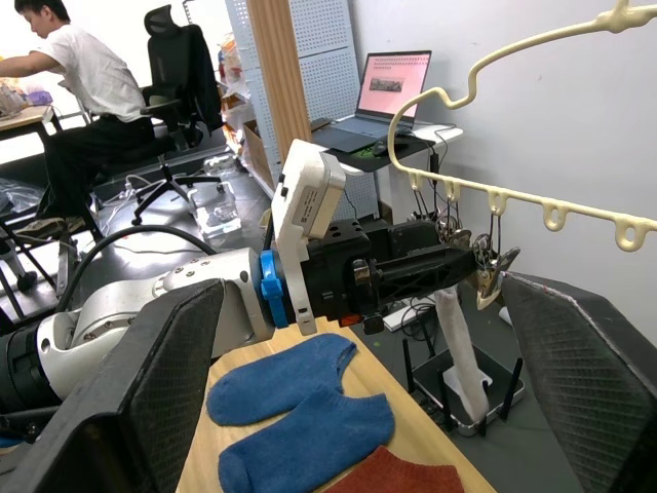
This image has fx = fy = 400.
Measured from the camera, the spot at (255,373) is 468 millimetres away.
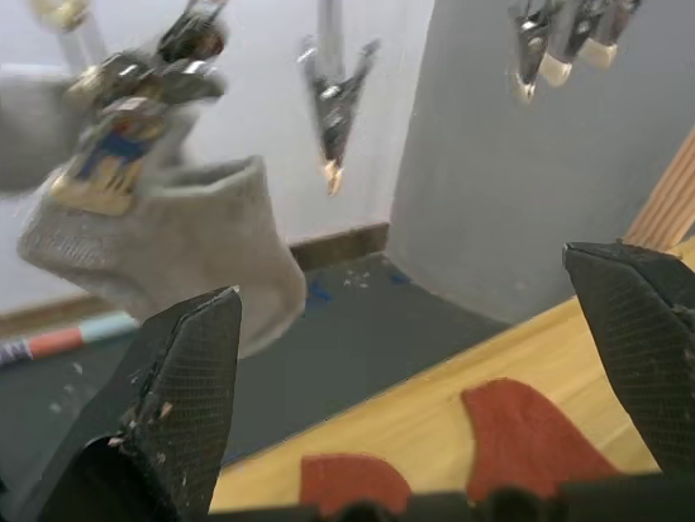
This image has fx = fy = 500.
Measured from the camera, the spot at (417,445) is 333 millimetres away.
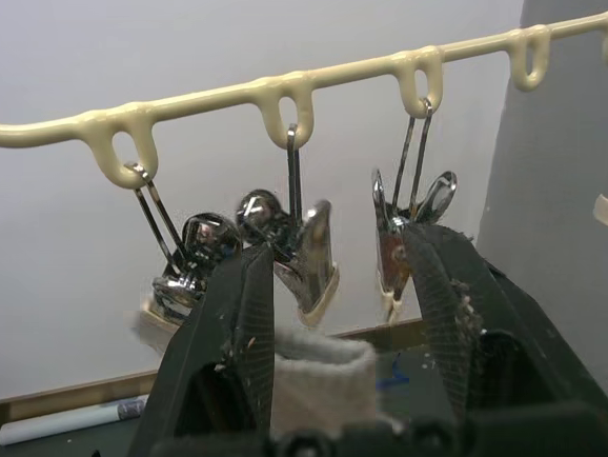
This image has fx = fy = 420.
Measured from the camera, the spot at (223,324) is 72 millimetres away.
